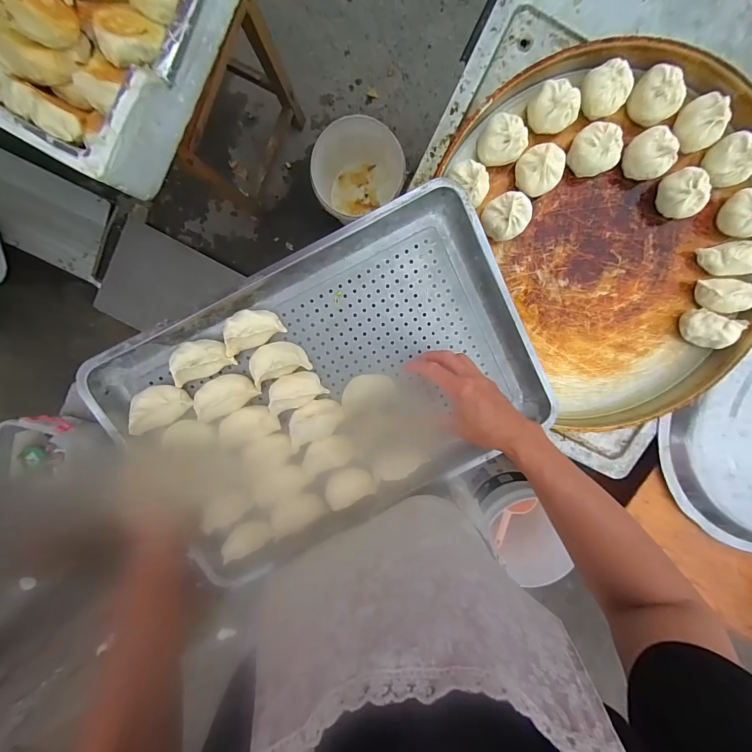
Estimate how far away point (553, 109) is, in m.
0.470
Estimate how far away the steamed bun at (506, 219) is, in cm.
52.3
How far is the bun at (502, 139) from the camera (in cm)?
50.8
